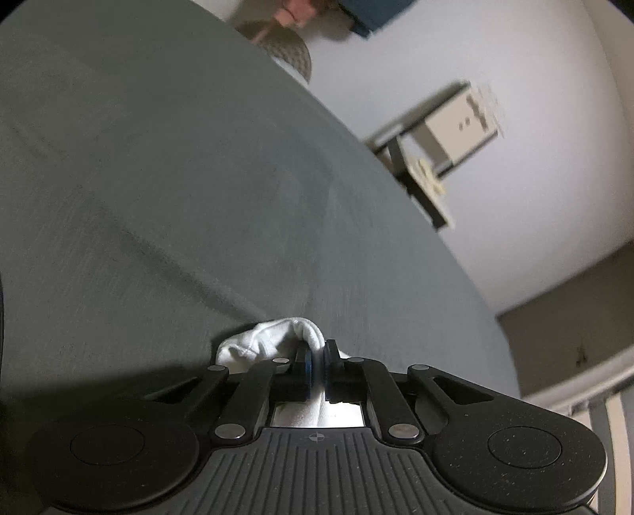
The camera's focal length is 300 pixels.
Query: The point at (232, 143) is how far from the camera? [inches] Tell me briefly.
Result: Looking through the camera, the point at (232, 143) is about 7.8 inches away.
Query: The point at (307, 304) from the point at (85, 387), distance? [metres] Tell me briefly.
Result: A string stretched from the point at (307, 304) to the point at (85, 387) would measure 0.137 metres.
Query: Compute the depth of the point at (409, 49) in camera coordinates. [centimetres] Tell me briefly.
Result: The point at (409, 49) has a depth from the camera of 111.7 centimetres.
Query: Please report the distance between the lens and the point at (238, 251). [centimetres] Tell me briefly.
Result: The point at (238, 251) sits 16.4 centimetres from the camera.
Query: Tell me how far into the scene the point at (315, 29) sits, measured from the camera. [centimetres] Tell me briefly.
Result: The camera sees the point at (315, 29) at a depth of 110.8 centimetres.
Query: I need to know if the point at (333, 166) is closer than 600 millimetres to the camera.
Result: yes
